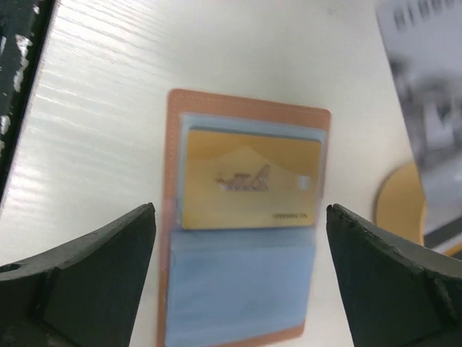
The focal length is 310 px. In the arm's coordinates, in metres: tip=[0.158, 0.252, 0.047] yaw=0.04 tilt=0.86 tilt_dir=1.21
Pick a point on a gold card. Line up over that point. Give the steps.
Gold card: pixel (252, 173)
Where the gripper would land: (219, 199)
Offset right in the image ≈ 0.021 m
Offset up in the image ≈ 0.014 m
Image right, in the arm's axes = (cos(yaw), sin(yaw)) = (cos(0.04), sin(0.04)) = (0.999, 0.040)
Image up, in the arm's axes = (-sin(yaw), cos(yaw)) = (-0.040, 0.999)
Move = offset right * image right + offset up * image up = 0.021 * (0.999, 0.040) + 0.014 * (-0.040, 0.999) = (0.020, 0.015) m
Goal = tip + move = (0.158, 0.252) + (0.020, 0.015) = (0.178, 0.267) m
Length of the move = sqrt(0.020^2 + 0.015^2) = 0.025 m
Already lined up (within 0.02 m)? 0.025 >= 0.02, so no
